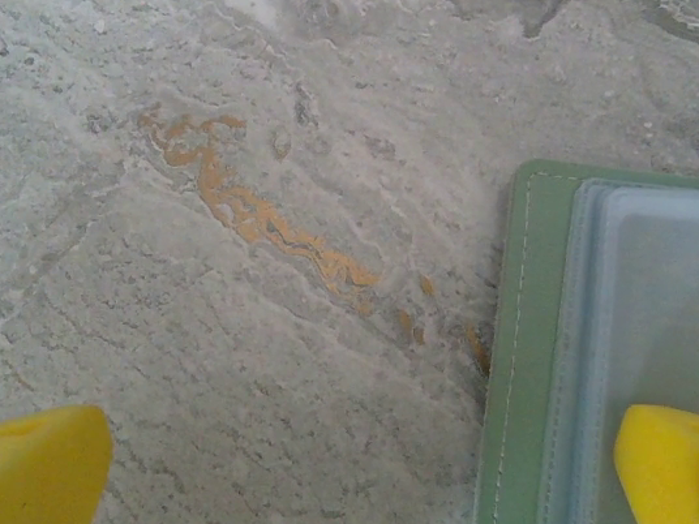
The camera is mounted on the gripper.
(1) depth from camera for the card holder at 526,361
Solution: 10.5 centimeters.
(2) depth of the surface at 213,67
Solution: 12.5 centimeters.
(3) How much farther away does the surface at 620,175 sit than the surface at 3,450?
Solution: 3.1 centimeters.
(4) distance from camera to the surface at 549,121?
Solution: 11.2 centimeters.
(5) Which one is closer to the lens, the surface at 648,395 or the surface at 294,209, in this image?
Solution: The surface at 648,395.
(6) Estimate how far from the lens the surface at 494,59 is.
Solution: 11.5 centimeters.
(7) need distance the surface at 549,121 to the card holder at 526,361
Solution: 5.3 centimeters.
